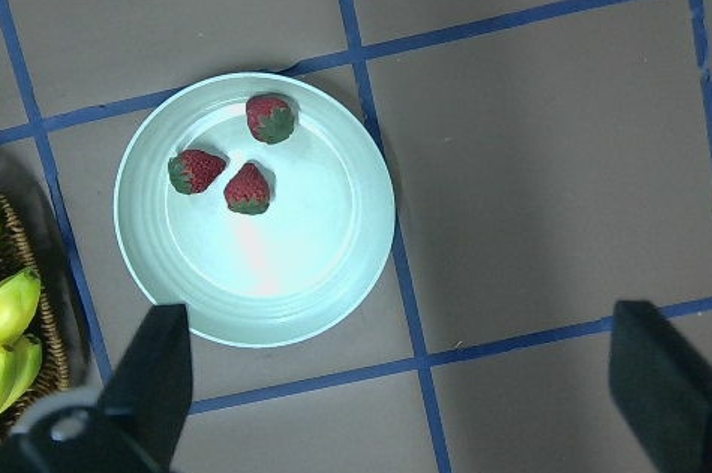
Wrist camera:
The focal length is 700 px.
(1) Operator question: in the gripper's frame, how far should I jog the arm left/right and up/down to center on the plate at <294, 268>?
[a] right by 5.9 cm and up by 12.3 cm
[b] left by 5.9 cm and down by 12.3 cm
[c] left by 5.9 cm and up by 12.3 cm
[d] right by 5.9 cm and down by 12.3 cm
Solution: b
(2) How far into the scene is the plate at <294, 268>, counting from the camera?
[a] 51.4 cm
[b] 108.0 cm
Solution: a
